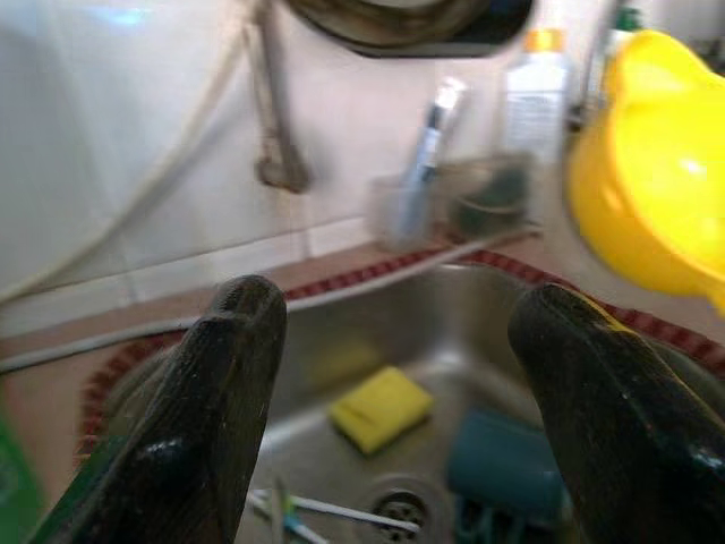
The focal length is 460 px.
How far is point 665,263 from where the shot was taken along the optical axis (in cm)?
18.8

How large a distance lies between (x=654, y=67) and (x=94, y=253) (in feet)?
1.453

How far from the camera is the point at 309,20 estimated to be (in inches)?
16.87

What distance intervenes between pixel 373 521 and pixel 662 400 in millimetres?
389

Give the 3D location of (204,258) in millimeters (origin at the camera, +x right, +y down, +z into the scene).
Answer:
(-167, -10, 469)

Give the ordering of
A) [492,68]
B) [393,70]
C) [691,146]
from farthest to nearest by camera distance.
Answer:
[492,68] → [393,70] → [691,146]

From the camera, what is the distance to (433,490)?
41.5cm

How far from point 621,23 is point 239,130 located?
0.521 meters

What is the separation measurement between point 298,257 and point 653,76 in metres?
0.383

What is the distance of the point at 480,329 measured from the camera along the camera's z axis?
0.514 meters

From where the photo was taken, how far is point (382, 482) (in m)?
0.432

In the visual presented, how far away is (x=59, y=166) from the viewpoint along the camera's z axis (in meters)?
0.383

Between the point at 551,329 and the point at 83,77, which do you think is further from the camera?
the point at 83,77

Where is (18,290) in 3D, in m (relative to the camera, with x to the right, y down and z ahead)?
(-0.300, 0.019, 0.391)

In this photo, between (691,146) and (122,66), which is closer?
(691,146)

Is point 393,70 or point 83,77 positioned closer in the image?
point 83,77

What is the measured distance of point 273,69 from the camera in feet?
1.442

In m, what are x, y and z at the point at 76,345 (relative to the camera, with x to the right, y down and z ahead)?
(-0.239, 0.063, 0.374)

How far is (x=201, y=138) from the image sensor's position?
16.87 inches

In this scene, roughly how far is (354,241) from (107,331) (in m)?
0.275

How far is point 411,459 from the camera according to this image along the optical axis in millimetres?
450

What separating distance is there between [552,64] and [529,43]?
4.0cm

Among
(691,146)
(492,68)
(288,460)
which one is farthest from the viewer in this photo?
(492,68)
